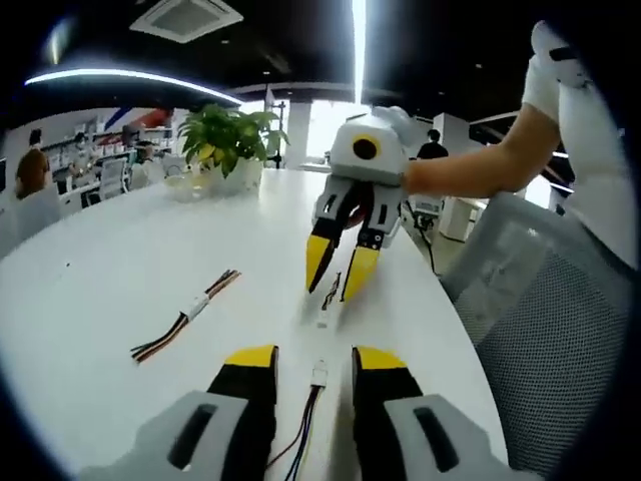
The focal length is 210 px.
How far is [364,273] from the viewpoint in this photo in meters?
0.169

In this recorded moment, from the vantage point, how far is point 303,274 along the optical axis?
0.266 meters

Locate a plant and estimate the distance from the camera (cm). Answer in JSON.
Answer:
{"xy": [228, 141], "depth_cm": 54.9}

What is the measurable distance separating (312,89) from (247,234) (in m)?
5.955

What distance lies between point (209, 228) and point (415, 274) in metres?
0.369

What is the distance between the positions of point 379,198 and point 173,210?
20.10 inches

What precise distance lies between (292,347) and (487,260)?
27.1 centimetres

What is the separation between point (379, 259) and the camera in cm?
33.0

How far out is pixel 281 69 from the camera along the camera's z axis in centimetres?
343.1

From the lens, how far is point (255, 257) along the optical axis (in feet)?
0.951

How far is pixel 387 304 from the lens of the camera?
8.84 inches

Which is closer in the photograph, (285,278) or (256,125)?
(285,278)

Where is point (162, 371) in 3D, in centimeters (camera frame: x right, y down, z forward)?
(-11.6, 9.2, 10.7)

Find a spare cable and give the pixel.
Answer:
[184,318]

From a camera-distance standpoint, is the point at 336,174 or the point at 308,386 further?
the point at 336,174

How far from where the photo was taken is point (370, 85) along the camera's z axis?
3.657m

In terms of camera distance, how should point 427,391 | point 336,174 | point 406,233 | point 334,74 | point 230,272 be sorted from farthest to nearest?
point 334,74 → point 406,233 → point 230,272 → point 336,174 → point 427,391

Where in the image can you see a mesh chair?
(561,331)

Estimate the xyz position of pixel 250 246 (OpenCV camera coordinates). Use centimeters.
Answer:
(-10.5, -0.5, 32.1)

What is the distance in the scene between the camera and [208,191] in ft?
2.023
